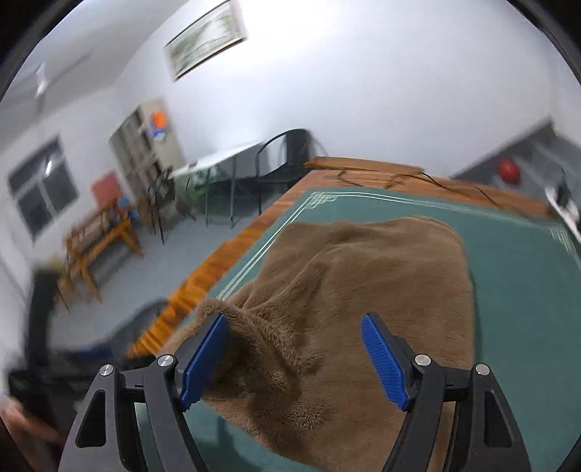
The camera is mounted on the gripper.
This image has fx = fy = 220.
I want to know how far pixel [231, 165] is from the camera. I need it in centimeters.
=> Pixel [231, 165] sits about 202.0 cm away.
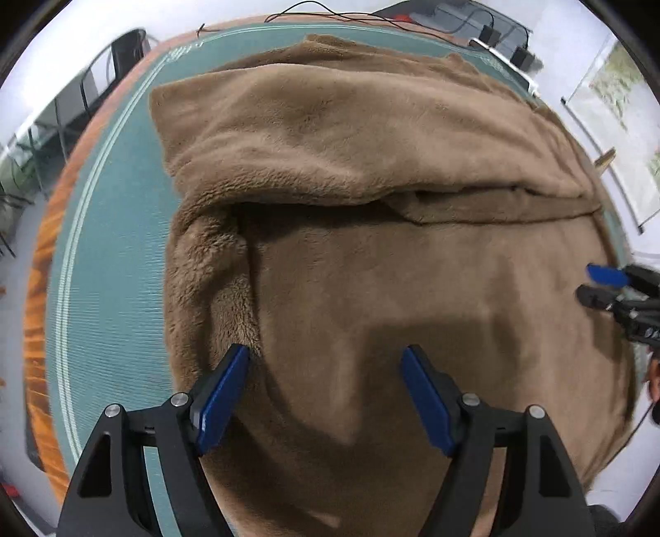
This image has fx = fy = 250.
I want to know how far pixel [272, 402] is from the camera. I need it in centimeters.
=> Pixel [272, 402] sits about 10.6 cm away.
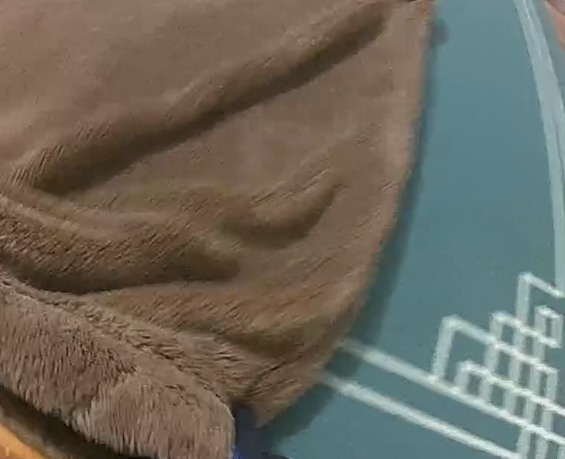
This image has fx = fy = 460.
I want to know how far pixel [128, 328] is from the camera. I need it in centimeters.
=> Pixel [128, 328] sits about 12.5 cm away.
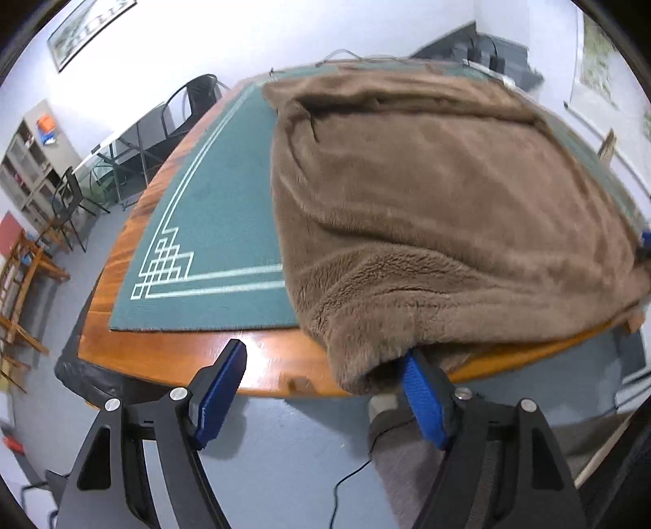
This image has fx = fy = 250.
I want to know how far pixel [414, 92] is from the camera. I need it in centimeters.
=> Pixel [414, 92] sits about 26.1 cm away.
